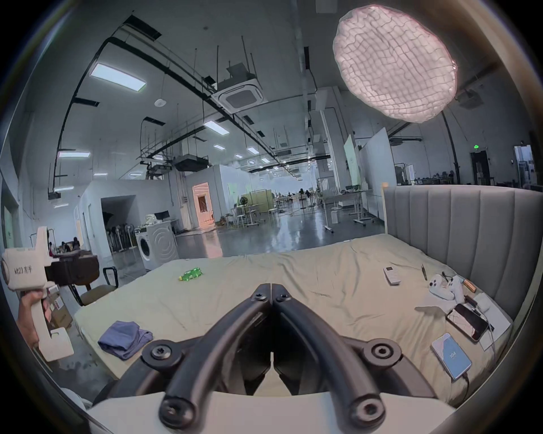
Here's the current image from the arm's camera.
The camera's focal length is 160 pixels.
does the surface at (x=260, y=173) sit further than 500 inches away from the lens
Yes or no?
No
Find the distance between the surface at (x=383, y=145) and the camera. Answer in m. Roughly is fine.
2.22 metres
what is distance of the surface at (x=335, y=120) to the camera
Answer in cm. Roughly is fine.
527 centimetres
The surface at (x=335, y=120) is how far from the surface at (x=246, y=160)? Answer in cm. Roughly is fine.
459 centimetres
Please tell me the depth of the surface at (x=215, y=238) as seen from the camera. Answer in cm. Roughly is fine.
497 centimetres
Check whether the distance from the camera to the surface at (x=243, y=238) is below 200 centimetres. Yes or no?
No
